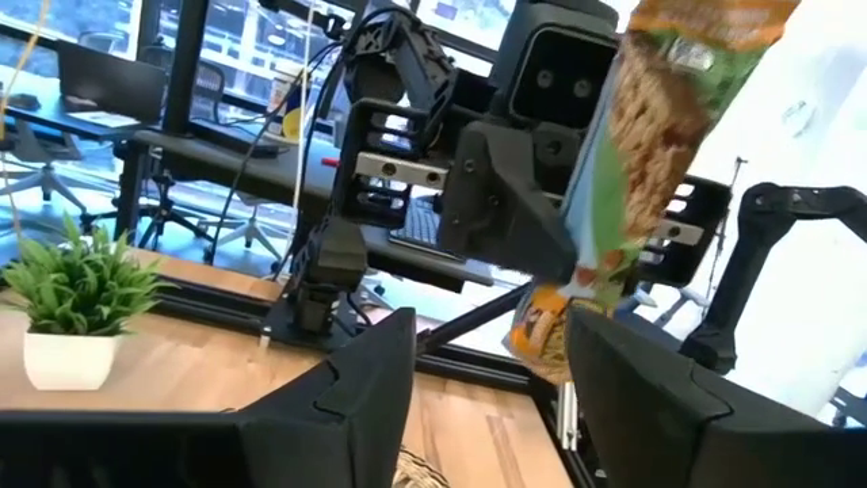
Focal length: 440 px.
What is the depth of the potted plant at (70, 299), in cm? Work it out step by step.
True span ~ 13.9 cm
Opposite edges: (25, 369), (109, 239)
Span in the image = sqrt((109 - 25)**2 + (369 - 239)**2) = 155 px
Depth = focal length * true span / span in the image = 440 * 13.9 / 155 = 39.5 cm
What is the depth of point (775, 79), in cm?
279.4
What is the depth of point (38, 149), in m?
2.408
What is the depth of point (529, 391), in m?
0.703
